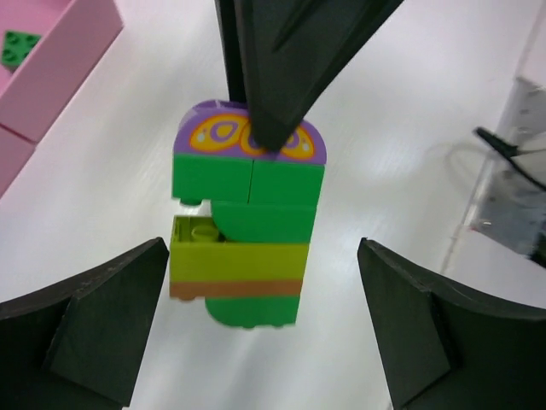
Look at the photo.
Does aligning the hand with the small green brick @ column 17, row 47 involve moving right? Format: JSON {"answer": false}
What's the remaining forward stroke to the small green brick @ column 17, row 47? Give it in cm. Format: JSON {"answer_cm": 21.8}
